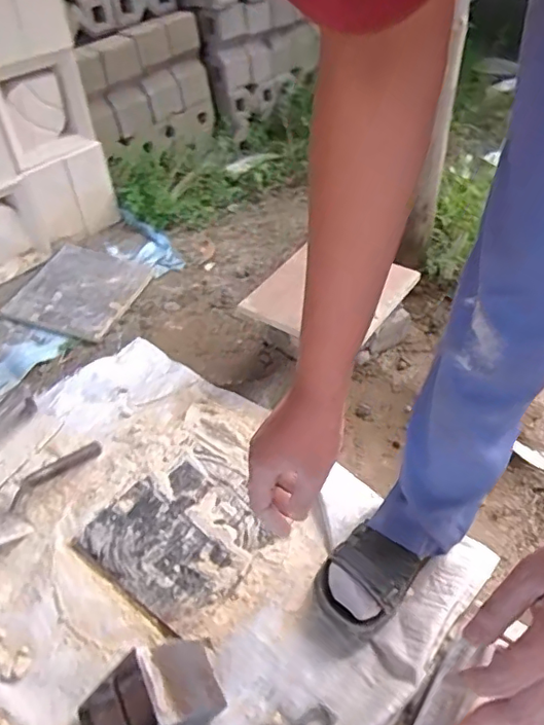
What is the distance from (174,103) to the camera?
1632mm

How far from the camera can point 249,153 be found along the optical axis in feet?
6.008

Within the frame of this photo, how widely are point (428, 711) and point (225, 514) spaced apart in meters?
0.452

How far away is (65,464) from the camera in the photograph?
3.124 feet

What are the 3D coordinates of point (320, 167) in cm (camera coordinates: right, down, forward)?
(3.5, -13.9, 41.9)

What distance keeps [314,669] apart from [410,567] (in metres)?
0.184

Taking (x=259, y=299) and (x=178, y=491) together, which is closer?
(x=178, y=491)

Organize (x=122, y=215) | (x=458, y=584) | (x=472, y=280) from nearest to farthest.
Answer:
(x=472, y=280) < (x=458, y=584) < (x=122, y=215)

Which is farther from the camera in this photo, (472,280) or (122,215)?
(122,215)

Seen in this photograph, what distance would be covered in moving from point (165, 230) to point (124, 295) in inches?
10.90

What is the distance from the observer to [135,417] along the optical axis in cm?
105.6

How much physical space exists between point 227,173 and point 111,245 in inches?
18.14

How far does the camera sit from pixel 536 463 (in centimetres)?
93.3

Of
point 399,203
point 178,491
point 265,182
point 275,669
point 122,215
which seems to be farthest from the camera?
point 265,182

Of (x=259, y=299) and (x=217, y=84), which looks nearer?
(x=259, y=299)

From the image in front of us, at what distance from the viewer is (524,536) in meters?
0.853

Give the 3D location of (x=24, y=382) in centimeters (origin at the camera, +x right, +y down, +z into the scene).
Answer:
(-47.7, 4.0, 113.2)

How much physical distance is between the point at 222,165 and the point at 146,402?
98.2cm

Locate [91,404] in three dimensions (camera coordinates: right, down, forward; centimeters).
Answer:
(-33.5, 8.0, 108.0)

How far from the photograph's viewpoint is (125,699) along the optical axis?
2.242 feet

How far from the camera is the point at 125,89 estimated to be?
1509 millimetres

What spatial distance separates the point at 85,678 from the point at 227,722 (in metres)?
0.192

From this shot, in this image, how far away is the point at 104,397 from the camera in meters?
1.089
